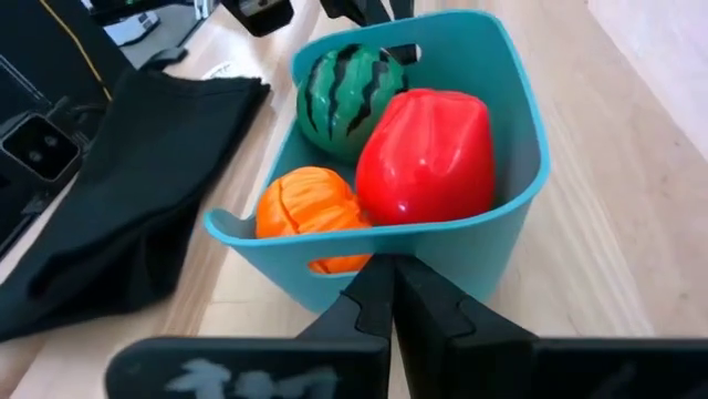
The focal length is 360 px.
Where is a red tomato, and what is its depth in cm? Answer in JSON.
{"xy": [426, 161], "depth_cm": 11.3}
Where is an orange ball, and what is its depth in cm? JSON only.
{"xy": [308, 204], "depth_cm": 12.5}
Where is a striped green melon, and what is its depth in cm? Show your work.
Pixel: (355, 81)
Edges: (314, 142), (378, 49)
Apparent size = √((378 - 314)² + (142 - 49)²) = 113 px
Actual size ≈ 5.4 cm
Distance from the camera = focal length × actual size / apparent size = 360 × 5.4 / 113 = 17.2 cm
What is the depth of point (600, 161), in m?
0.171
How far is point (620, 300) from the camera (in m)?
0.129
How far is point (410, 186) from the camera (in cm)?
11.3
